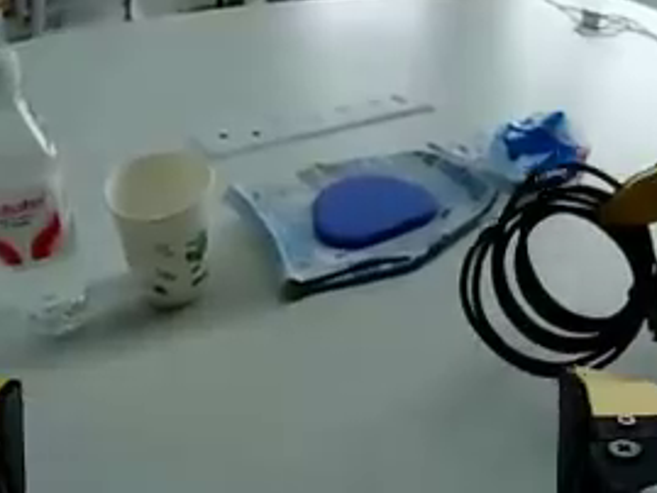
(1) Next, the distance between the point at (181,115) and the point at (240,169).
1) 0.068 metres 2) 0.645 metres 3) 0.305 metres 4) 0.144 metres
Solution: 4
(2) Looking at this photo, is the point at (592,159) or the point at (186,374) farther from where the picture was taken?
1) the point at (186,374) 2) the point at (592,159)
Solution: 2
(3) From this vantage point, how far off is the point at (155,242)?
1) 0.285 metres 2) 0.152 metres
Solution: 1
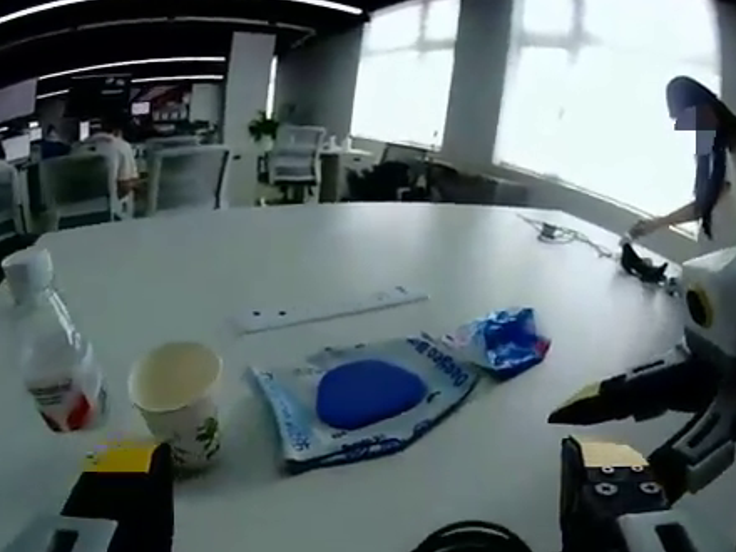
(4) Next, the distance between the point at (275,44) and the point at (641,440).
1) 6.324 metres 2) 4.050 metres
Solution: 1
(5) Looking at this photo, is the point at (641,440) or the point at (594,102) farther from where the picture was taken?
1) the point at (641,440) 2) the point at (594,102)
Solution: 2
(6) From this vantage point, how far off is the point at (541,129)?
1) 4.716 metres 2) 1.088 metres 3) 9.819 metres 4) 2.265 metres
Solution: 4
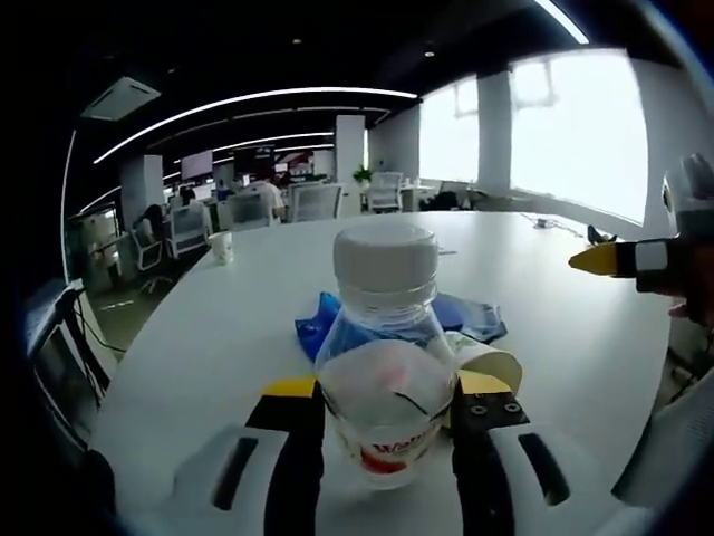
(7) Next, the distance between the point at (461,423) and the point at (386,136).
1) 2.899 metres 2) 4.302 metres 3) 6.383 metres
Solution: 3
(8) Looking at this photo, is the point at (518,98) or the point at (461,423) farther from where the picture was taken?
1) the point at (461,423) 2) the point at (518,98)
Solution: 2
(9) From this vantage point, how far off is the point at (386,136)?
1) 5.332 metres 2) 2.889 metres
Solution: 1
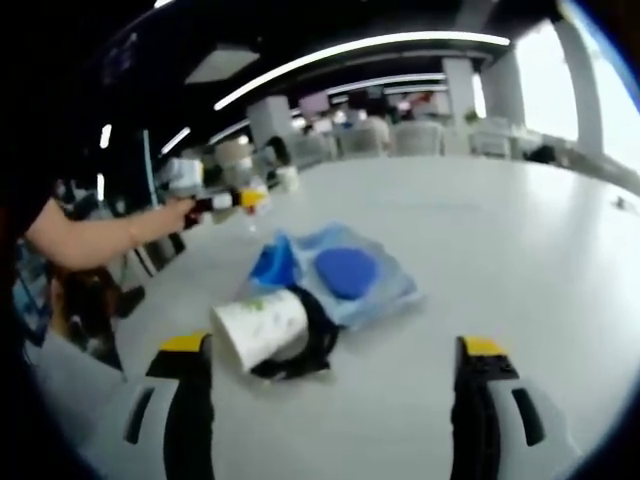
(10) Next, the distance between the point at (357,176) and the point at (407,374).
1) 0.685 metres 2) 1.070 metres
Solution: 1
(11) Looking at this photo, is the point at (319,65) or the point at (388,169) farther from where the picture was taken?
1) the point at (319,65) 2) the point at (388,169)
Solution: 1
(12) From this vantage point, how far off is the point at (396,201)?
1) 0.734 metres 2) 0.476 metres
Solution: 2
